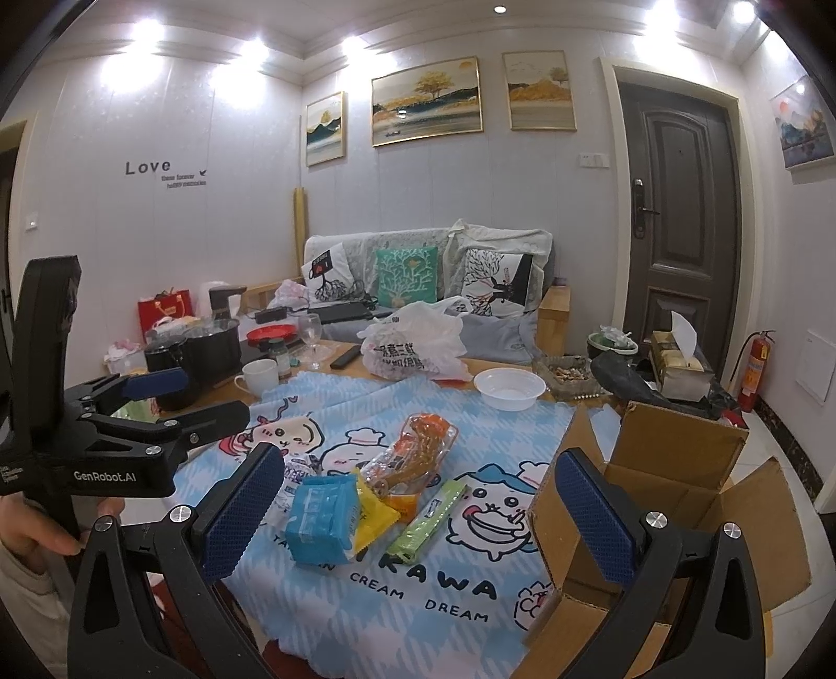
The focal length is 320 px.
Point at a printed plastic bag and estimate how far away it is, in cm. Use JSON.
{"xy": [419, 338], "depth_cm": 63.8}
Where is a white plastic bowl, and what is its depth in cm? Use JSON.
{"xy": [512, 390], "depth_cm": 62.8}
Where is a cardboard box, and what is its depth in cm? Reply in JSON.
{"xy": [672, 460], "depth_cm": 20.8}
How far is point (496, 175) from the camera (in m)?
1.638
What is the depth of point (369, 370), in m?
0.732
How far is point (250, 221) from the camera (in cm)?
192.9
